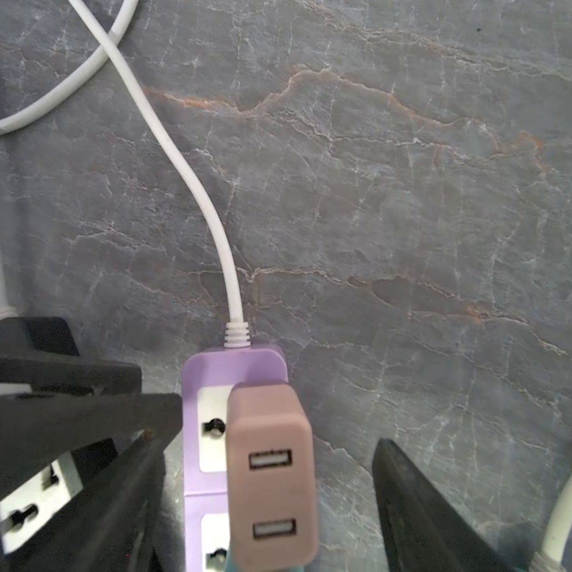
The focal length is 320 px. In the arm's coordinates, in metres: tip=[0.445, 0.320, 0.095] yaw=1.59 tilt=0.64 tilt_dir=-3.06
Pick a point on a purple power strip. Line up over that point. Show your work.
Purple power strip: pixel (219, 366)
Going straight down, the gripper lands at: (262, 459)
Offset right in the image ≈ -0.023 m
Offset up in the image ≈ 0.020 m
Image right, in the arm's axes = (cos(yaw), sin(yaw)) = (cos(1.59), sin(1.59)) = (-0.019, 1.000)
Image up, in the arm's axes = (-sin(yaw), cos(yaw)) = (-1.000, -0.019)
Move = offset right · image right + offset up · image up = -0.023 · (-0.019, 1.000) + 0.020 · (-1.000, -0.019) = (-0.020, -0.023) m
Goal = tip + move = (0.445, 0.320) + (-0.020, -0.023) = (0.425, 0.297) m
Length of the move = √((-0.020)² + (-0.023)²) = 0.030 m
Lined up already (within 0.02 m)? 0.030 ≥ 0.02, so no
